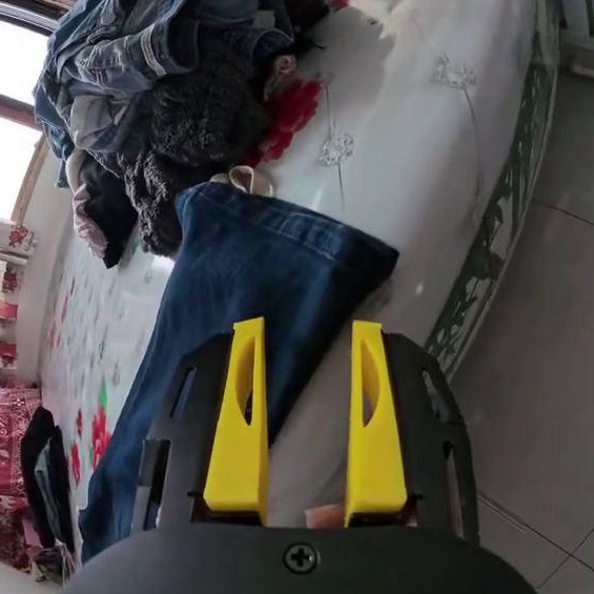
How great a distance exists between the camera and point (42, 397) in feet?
4.639

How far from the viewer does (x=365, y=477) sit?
60 mm

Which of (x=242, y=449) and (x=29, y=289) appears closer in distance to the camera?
(x=242, y=449)

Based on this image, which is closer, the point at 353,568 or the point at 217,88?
the point at 353,568

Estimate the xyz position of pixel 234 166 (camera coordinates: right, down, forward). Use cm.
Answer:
(-7.0, -15.0, 31.8)

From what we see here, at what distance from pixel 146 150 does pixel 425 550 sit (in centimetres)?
46.7

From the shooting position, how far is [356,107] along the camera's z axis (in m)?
0.241

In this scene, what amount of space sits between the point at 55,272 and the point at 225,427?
2120mm

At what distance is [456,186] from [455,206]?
0.049 feet

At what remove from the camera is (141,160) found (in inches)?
14.31

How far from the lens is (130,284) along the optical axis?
49.7 cm

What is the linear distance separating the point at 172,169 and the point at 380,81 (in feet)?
0.827

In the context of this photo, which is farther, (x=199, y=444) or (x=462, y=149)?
(x=462, y=149)

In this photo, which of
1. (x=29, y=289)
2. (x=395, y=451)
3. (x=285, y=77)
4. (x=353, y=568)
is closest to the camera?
(x=353, y=568)

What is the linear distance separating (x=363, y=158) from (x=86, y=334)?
818 millimetres

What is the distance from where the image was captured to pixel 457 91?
18.2cm

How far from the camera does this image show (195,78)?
0.255 metres

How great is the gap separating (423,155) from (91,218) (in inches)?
24.41

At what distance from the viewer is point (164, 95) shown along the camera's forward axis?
0.869ft

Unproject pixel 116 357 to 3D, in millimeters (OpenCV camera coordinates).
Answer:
(-335, 106, 476)

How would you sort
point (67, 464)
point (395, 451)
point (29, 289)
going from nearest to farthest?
point (395, 451), point (67, 464), point (29, 289)

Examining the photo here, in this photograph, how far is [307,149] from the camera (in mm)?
267

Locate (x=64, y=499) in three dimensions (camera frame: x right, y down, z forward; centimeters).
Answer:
(-86.3, 71.8, 70.6)
